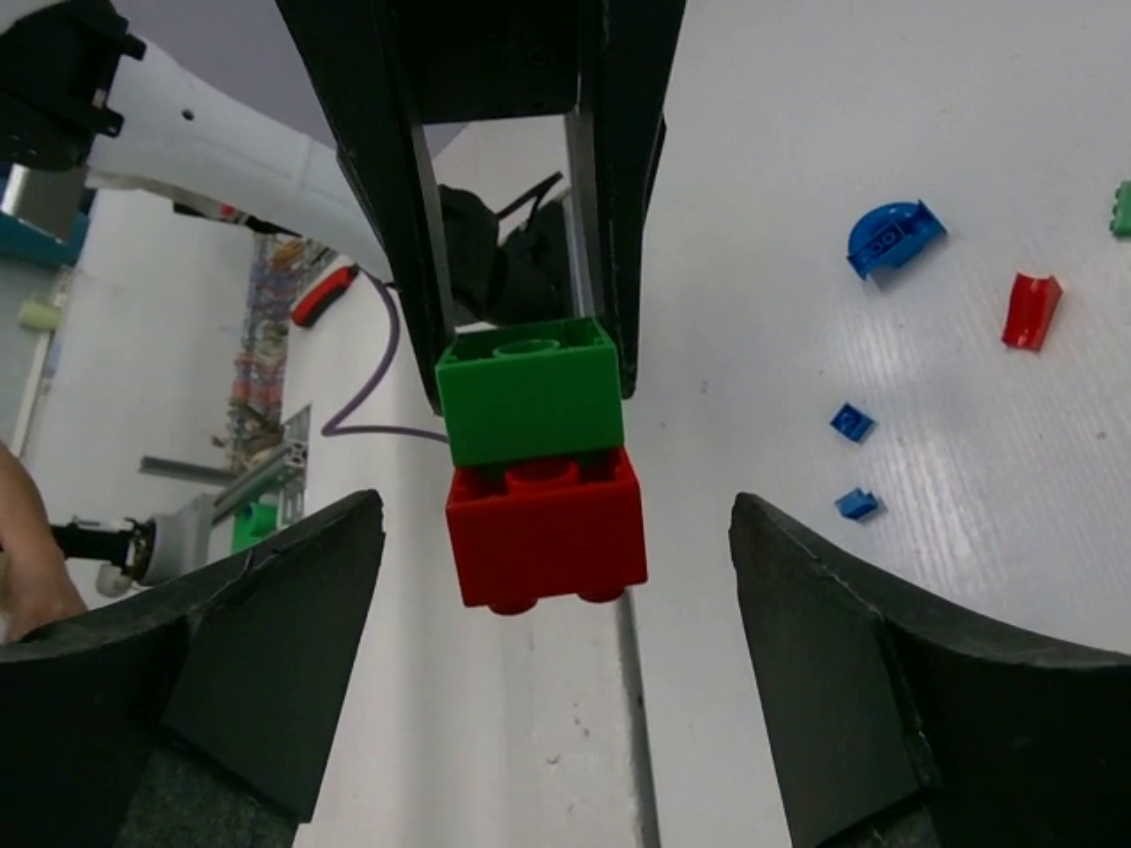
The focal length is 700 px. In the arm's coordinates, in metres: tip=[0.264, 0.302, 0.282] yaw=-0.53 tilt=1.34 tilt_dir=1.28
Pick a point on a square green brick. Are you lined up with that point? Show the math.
Square green brick: at (532, 389)
Spot straight below the gripper: (965, 604)
Offset right in the image ≈ 0.022 m (measured in the arm's xy plane; from this camera angle, the point appears left of the landing spot)
Offset up in the image ≈ 0.013 m
Image right, in the arm's axes = (cos(yaw), sin(yaw)) = (cos(-0.53), sin(-0.53)) = (0.863, -0.506)
Image up, in the arm's axes = (-sin(yaw), cos(yaw)) = (0.506, 0.863)
Move = offset right × image right + offset up × image up = 0.022 × (0.863, -0.506) + 0.013 × (0.506, 0.863) = (0.026, 0.000) m
New position = tip + move = (0.264, 0.302) + (0.026, 0.000) = (0.290, 0.302) m
Distance to move = √(0.026² + 0.000²) = 0.026 m
Lined up (within 0.02 m)? 0.026 ≥ 0.02, so no
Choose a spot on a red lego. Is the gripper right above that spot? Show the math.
Red lego: at (543, 529)
Spot straight below the gripper: (965, 604)
Offset right in the image ≈ 0.022 m (measured in the arm's xy plane; from this camera angle, the point appears left of the landing spot)
Offset up in the image ≈ -0.012 m (measured in the arm's xy plane; from this camera angle, the point appears above the landing spot)
Image right, in the arm's axes = (cos(yaw), sin(yaw)) = (cos(-0.53), sin(-0.53)) = (0.863, -0.506)
Image up, in the arm's axes = (-sin(yaw), cos(yaw)) = (0.506, 0.863)
Move = offset right × image right + offset up × image up = 0.022 × (0.863, -0.506) + (-0.012) × (0.506, 0.863) = (0.013, -0.021) m
New position = tip + move = (0.264, 0.302) + (0.013, -0.021) = (0.277, 0.281) m
Distance to move = √(0.013² + (-0.021)²) = 0.025 m
Lined up (within 0.02 m)? 0.025 ≥ 0.02, so no
